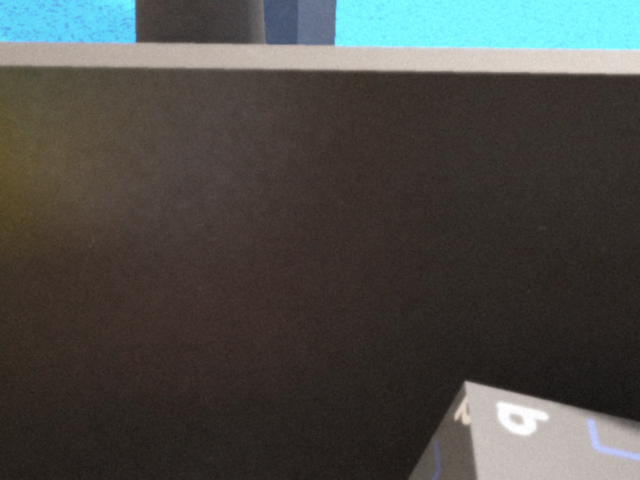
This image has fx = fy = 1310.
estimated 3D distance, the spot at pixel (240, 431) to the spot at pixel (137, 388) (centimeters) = 2.7
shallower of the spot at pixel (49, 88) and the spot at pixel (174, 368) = spot at pixel (49, 88)
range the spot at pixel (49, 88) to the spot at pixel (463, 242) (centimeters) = 8.8
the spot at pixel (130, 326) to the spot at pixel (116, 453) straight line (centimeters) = 4.0
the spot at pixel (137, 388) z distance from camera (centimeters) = 29.3
